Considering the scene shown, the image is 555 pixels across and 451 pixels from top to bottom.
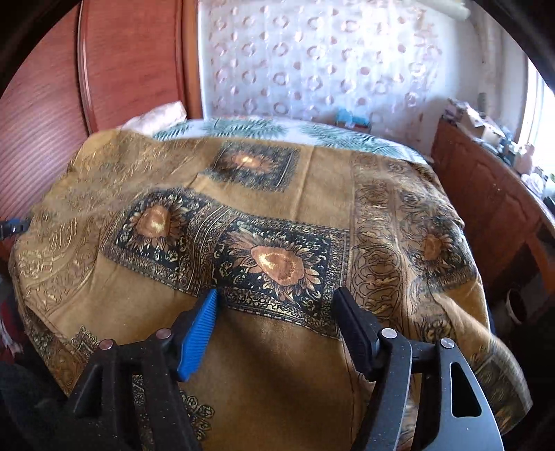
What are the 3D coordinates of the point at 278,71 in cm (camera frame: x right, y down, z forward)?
(2.9, -152.1, 154.3)

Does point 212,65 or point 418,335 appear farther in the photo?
point 212,65

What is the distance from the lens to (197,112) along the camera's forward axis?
186.3 centimetres

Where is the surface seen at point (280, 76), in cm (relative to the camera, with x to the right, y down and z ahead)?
(4.5, -148.0, 157.4)

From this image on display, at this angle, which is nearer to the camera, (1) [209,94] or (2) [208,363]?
(2) [208,363]

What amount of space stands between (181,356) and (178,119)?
0.483 metres

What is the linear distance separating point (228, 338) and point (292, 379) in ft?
0.136

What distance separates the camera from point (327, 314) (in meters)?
0.115

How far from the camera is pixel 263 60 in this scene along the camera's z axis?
4.892 ft

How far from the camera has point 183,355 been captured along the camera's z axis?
64 mm

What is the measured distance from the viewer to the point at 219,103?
1881mm

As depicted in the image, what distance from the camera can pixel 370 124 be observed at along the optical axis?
164.2cm

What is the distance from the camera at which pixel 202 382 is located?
9.0 centimetres

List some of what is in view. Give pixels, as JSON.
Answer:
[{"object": "wooden cabinet", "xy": [486, 193]}]

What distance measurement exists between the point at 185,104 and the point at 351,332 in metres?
1.500

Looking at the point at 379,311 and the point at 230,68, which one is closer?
the point at 379,311

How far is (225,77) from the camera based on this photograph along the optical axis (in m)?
1.666

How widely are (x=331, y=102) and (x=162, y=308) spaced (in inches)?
81.62
